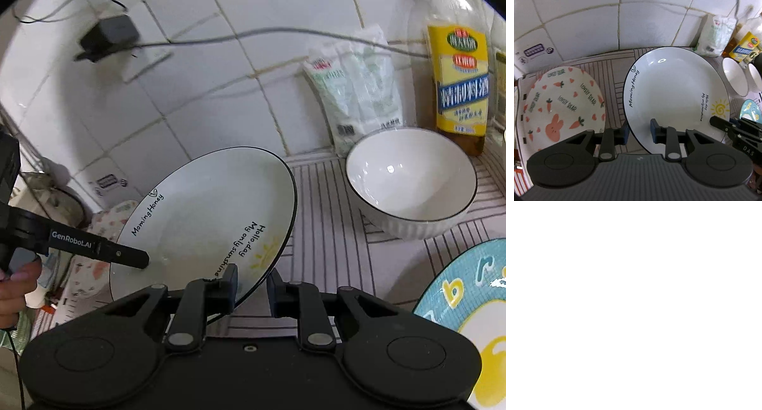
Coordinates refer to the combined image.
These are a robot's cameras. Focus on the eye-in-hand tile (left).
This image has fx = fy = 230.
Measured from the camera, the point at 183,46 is 23.4 centimetres away.
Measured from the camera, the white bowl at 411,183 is 19.4 centimetres away.
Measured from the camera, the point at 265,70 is 25.4 centimetres away.
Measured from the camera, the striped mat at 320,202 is 25.4 centimetres away.
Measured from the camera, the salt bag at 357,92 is 21.0 centimetres away.
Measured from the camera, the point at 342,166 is 27.6 centimetres away.
